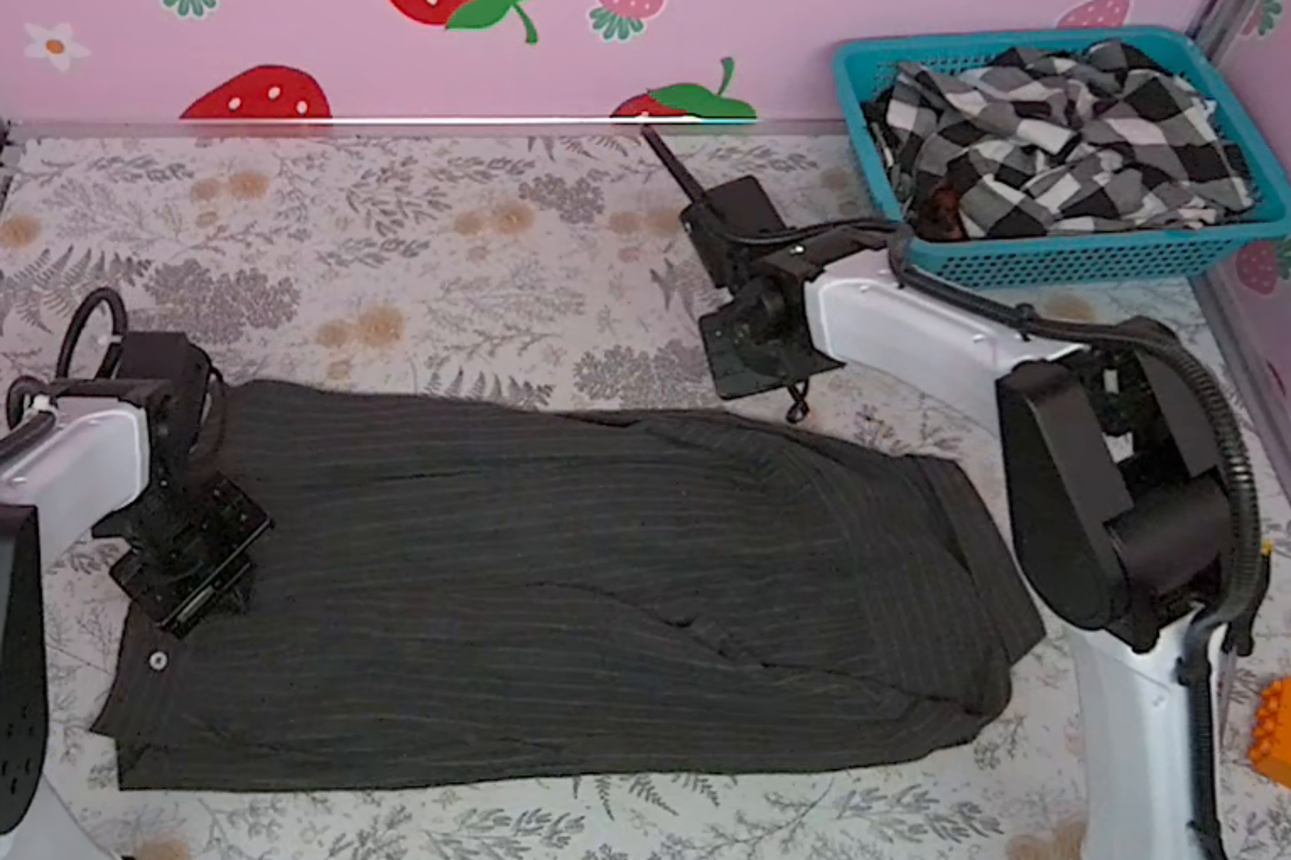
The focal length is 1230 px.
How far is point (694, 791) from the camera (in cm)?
84.1
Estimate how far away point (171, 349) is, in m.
0.80
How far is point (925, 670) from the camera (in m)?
0.88
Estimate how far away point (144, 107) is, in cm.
125.6
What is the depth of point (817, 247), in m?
0.79
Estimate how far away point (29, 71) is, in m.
1.21
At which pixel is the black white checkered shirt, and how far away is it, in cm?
(984, 147), 107.7 cm
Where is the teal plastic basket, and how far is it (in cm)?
(984, 149), 107.7 cm
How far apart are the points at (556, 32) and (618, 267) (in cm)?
24.0
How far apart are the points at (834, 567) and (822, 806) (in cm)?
16.3
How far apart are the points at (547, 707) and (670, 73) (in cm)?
62.2
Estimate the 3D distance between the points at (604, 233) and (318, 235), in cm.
26.8
